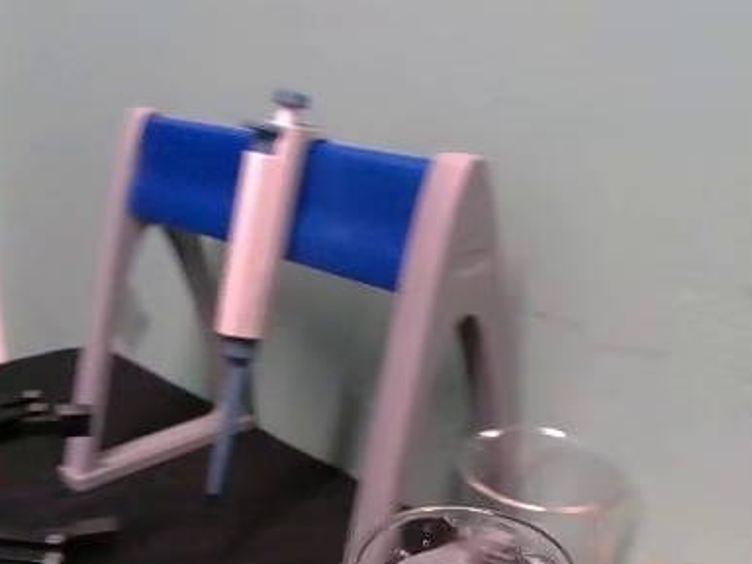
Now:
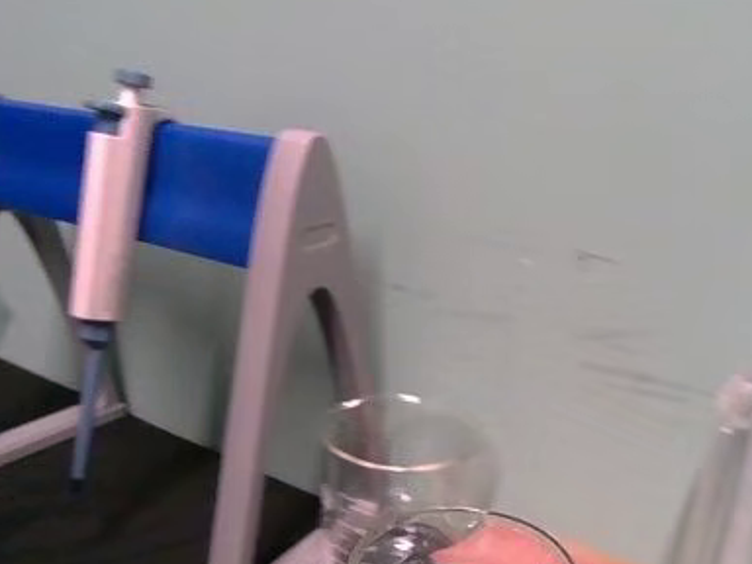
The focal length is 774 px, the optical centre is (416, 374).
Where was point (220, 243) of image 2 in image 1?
[368, 265]
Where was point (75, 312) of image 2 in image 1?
[220, 328]
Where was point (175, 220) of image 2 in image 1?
[324, 240]
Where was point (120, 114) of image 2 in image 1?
[276, 133]
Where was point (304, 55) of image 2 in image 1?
[459, 75]
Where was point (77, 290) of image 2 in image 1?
[223, 307]
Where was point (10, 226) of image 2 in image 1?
[159, 240]
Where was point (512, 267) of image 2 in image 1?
[672, 300]
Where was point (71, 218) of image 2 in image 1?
[221, 235]
